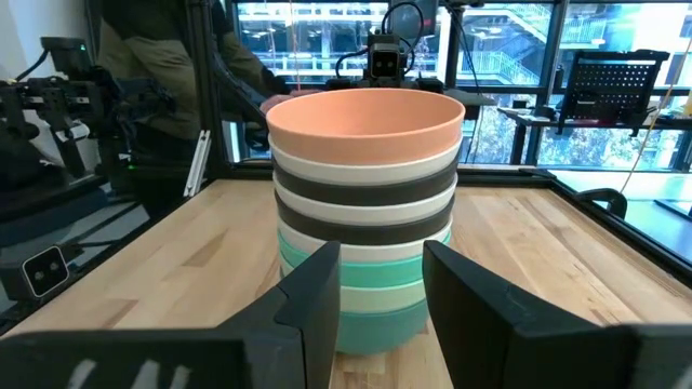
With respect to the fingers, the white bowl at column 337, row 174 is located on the left.
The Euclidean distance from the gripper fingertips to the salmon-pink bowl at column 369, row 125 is 24.6 centimetres.
